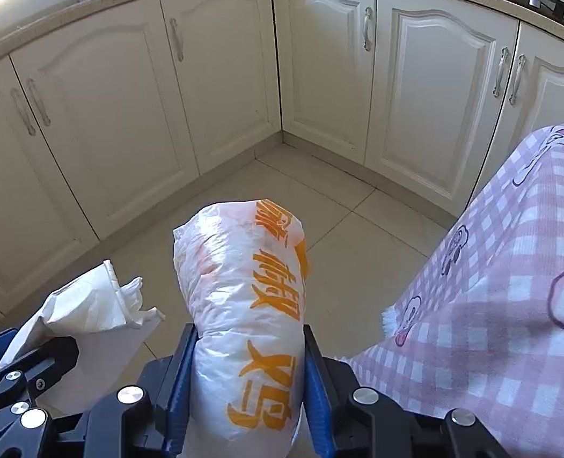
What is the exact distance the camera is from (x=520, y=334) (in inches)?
4.53

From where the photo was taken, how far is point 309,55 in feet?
3.505

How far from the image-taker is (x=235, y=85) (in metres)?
1.098

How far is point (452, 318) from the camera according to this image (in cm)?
15.9

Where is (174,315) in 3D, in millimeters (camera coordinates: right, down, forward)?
(-306, 247, 894)

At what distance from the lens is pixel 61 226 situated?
0.843 meters

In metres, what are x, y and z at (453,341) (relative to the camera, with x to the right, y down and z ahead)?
(0.095, 0.058, 0.155)

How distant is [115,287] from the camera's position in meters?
0.144

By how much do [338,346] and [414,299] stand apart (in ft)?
1.498

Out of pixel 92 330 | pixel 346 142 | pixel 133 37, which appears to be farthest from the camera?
pixel 346 142

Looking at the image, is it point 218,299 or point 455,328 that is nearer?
point 218,299

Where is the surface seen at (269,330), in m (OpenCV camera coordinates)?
(-0.003, 0.030, 0.097)

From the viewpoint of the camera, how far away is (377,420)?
6.4 centimetres

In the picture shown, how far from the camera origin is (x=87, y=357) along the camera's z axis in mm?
145

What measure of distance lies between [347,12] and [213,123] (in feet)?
1.977

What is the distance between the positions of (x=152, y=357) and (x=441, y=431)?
0.885 m

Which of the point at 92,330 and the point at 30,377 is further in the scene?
the point at 92,330

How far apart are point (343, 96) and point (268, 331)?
113.0 centimetres

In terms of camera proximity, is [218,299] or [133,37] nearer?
[218,299]

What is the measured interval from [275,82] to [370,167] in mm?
495

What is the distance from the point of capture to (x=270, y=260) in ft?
0.384

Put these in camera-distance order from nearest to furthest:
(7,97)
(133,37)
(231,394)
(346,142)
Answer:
(231,394)
(7,97)
(133,37)
(346,142)

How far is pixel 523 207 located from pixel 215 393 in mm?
196
